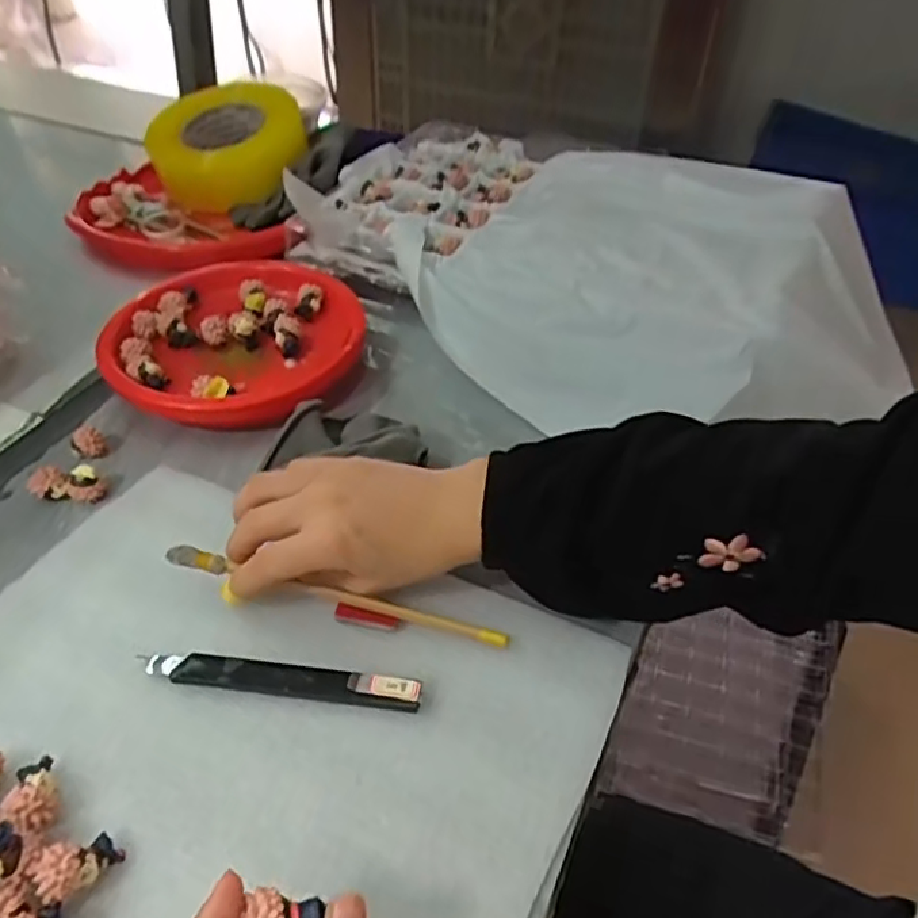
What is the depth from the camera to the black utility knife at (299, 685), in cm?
37.0
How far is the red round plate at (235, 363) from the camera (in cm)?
55.7
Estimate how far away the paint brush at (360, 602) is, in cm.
39.6
